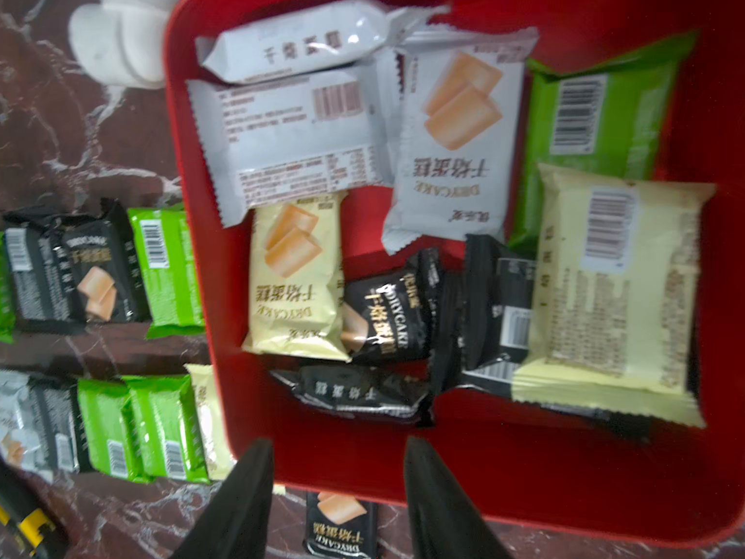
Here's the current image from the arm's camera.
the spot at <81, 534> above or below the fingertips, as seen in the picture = below
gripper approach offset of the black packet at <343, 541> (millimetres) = 49
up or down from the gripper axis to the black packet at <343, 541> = down
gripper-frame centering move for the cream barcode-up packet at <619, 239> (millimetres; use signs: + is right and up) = [93, 47]
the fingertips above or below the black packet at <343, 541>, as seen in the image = above
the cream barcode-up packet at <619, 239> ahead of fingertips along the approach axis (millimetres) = 40
